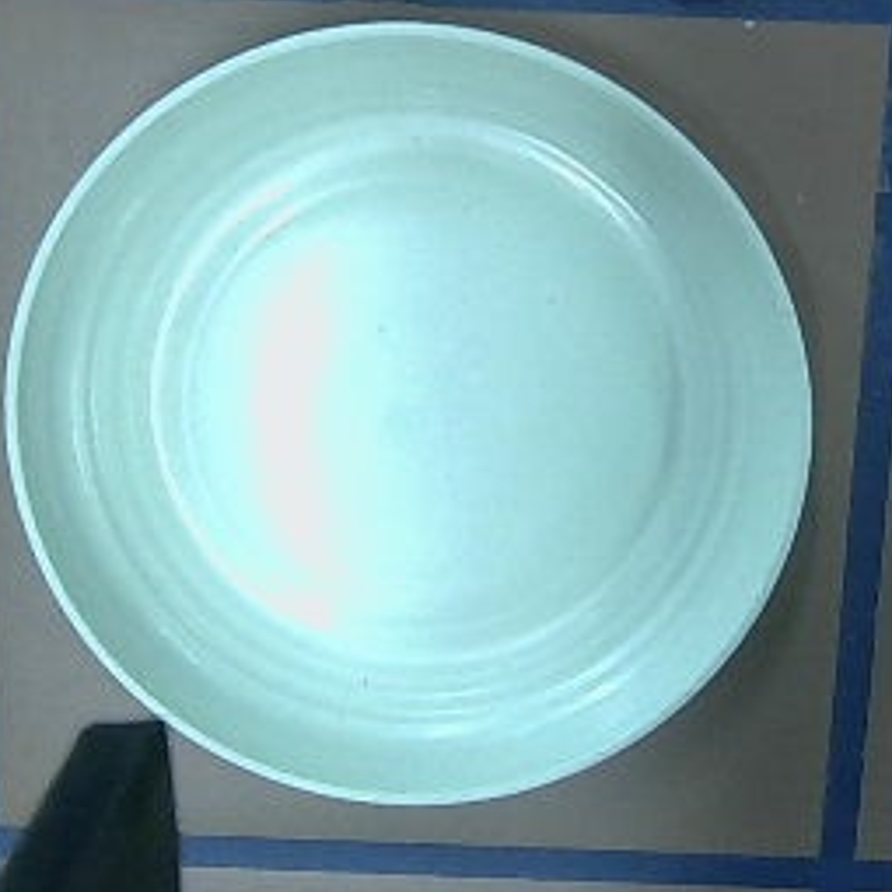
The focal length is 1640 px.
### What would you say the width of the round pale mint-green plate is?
Just about 19.7 centimeters.

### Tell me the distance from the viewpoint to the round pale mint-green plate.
I'd estimate 41.9 centimeters.

